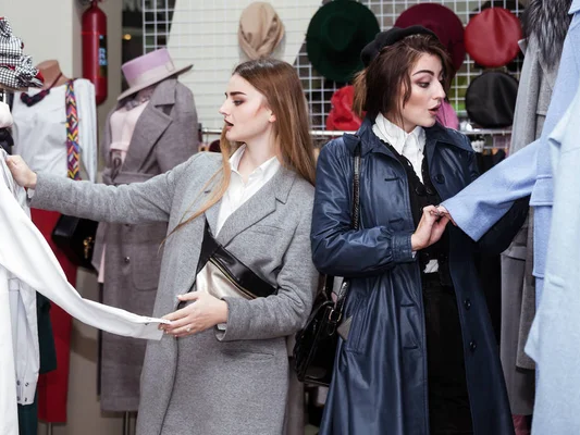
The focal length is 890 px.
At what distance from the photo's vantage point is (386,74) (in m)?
2.70

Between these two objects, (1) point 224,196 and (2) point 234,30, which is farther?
(2) point 234,30

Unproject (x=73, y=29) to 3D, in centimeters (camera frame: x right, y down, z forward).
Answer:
(-112, -97, 459)

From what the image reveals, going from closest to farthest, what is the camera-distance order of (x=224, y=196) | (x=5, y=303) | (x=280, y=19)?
(x=5, y=303), (x=224, y=196), (x=280, y=19)

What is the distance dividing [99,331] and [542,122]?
257cm

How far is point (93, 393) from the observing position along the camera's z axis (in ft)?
15.4

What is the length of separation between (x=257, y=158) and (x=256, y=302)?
1.75 feet

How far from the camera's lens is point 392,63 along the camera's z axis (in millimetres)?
2684

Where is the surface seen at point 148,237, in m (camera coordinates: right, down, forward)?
(-0.69, 0.10, 4.34)

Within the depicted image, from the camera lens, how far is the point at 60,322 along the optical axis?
4478 millimetres

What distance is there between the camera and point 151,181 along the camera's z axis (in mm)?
2938

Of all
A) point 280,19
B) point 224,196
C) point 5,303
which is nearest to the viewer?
point 5,303

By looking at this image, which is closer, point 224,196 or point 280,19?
point 224,196

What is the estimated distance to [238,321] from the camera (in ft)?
8.24

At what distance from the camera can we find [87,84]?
4308 millimetres

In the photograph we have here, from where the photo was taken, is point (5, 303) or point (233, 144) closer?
point (5, 303)

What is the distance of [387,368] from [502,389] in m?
0.36

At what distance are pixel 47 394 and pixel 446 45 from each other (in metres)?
2.72

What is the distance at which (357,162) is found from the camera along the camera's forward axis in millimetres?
2655

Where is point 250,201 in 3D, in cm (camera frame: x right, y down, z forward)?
(-12, -5, 276)

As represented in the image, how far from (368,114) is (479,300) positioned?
66 cm

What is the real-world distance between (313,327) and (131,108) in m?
2.19

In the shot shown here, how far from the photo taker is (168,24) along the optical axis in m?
5.08
